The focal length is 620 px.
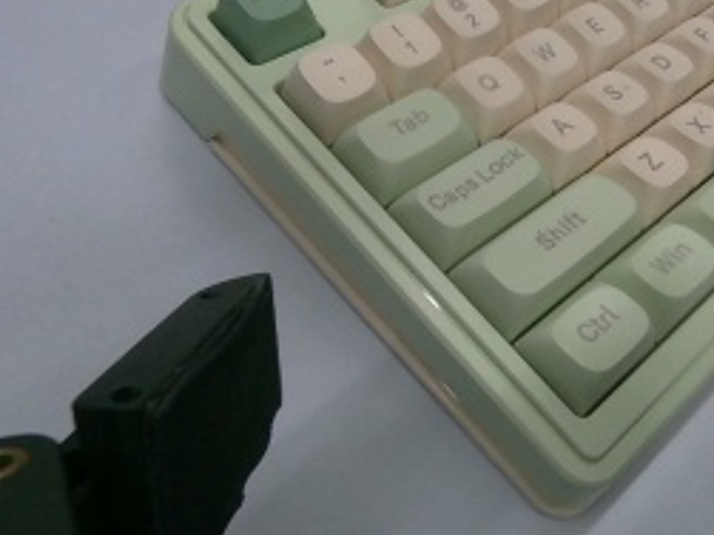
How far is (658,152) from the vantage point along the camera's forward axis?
13.1 centimetres

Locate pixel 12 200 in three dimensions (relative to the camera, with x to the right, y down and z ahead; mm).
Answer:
(-78, -15, 155)

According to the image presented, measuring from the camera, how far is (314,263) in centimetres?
14.3

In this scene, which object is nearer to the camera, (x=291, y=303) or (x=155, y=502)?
(x=155, y=502)

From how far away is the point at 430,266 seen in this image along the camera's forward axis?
11.5 centimetres

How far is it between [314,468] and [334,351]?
0.03 m

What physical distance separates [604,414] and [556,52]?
84 millimetres

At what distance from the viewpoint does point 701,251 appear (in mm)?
118

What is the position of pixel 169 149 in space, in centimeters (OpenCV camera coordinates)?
(-4.6, -2.9, 16.3)

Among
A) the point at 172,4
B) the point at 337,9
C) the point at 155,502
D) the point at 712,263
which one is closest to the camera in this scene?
the point at 155,502

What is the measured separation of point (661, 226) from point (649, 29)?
0.194ft

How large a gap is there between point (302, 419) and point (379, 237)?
40 mm

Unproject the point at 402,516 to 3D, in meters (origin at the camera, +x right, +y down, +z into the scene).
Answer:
(0.009, 0.047, 0.117)

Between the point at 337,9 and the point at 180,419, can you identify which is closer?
the point at 180,419

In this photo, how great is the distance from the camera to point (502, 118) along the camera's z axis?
131 mm

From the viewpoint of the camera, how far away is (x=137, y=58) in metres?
0.18

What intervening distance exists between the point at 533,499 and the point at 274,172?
3.33 inches

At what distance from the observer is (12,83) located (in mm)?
174

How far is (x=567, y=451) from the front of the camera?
0.331ft

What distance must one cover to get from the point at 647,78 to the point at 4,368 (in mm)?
153

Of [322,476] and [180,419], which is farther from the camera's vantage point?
[322,476]

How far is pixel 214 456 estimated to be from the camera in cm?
7.6

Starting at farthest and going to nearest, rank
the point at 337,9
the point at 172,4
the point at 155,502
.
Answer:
1. the point at 172,4
2. the point at 337,9
3. the point at 155,502
